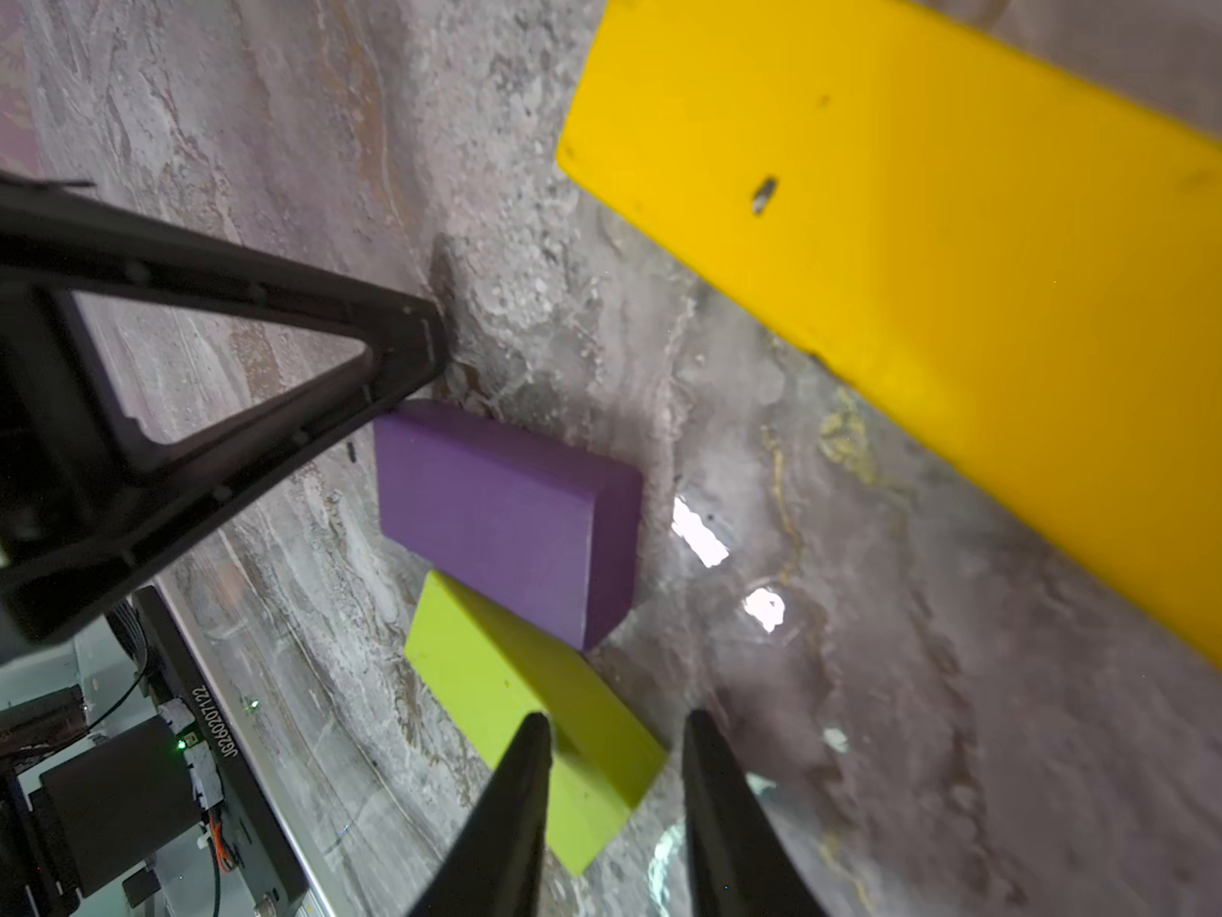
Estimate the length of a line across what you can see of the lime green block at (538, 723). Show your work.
Actual span ≈ 6.0 cm
Opposite edges: (422, 594), (626, 821)
Span in the image = √((626 − 422)² + (821 − 594)²) = 305 px
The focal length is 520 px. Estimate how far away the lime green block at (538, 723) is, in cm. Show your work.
Depth = focal length × actual span / span in the image = 520 × 6.0 / 305 = 10.2 cm
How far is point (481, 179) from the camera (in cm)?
9.9
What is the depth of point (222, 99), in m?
0.149
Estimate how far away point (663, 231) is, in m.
0.064
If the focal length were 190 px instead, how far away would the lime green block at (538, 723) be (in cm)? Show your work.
Depth = focal length × actual span / span in the image = 190 × 6.0 / 305 = 3.7 cm
